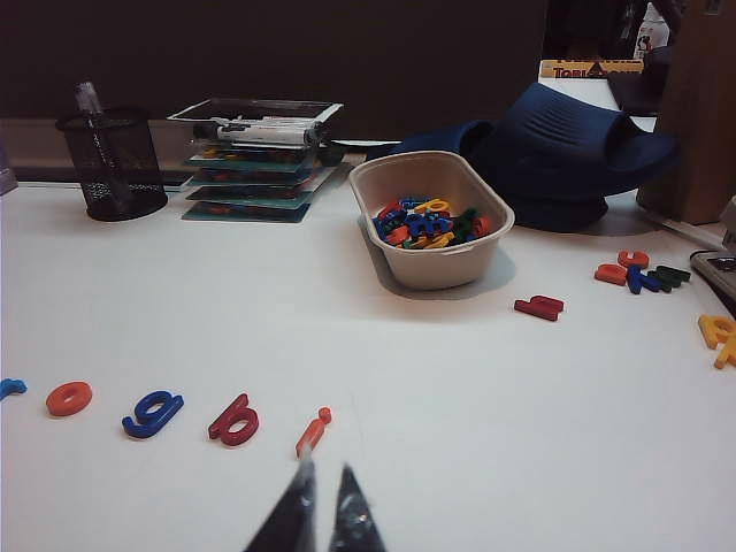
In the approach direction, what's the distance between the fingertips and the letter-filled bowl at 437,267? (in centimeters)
approximately 27.6 centimetres
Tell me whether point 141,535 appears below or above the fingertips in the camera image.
below
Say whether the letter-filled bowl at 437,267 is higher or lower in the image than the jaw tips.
higher
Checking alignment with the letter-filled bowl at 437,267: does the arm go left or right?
right
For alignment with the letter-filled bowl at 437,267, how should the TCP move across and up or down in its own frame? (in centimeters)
right 5.1 centimetres and down 11.9 centimetres
